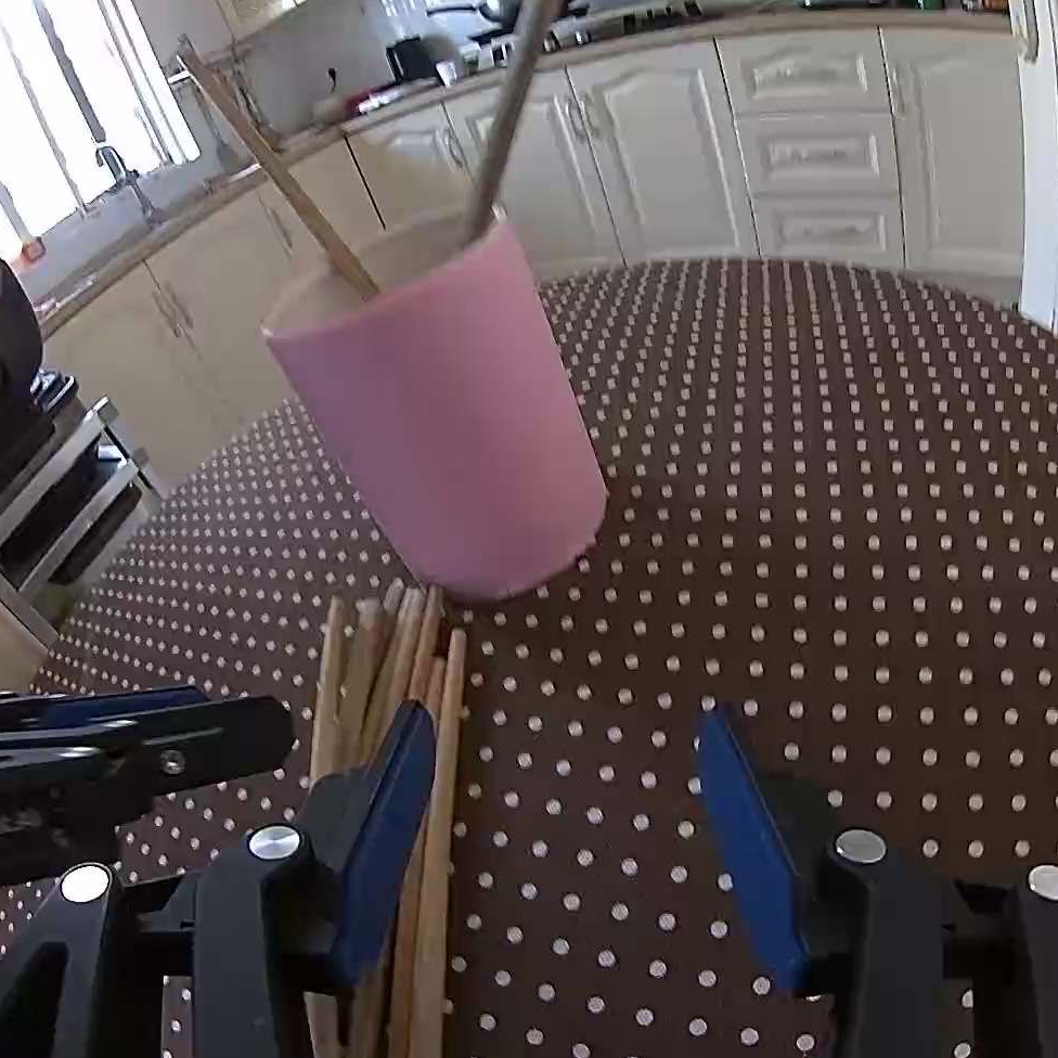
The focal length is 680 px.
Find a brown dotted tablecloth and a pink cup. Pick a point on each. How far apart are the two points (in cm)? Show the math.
Brown dotted tablecloth: pixel (949, 549), depth ≈ 17.4 cm
Pink cup: pixel (450, 429), depth ≈ 17.6 cm
Gap in the image plane ≈ 14.6 cm
Depth gap = 17.6 − 17.4 = 0.2 cm
Straight-line distance = √(gap in the image plane² + depth gap²) = √(14.6² + 0.2²) = 14.6 cm
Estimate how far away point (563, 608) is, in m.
0.206
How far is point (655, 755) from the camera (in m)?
0.165
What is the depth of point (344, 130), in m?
1.503
